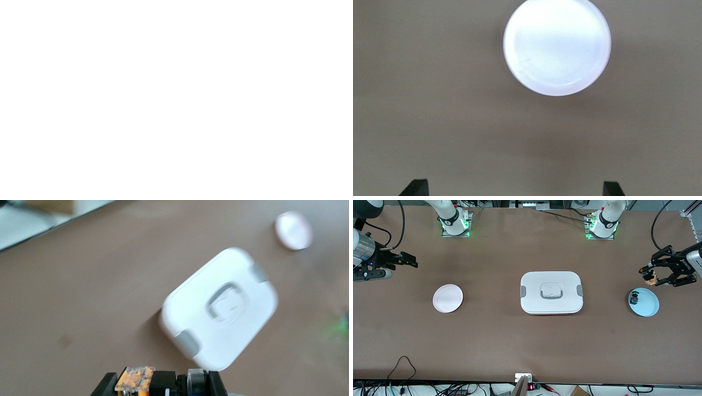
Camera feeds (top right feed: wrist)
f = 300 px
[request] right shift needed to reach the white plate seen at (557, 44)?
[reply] Yes.
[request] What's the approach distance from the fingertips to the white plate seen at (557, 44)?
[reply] 37.8 cm.
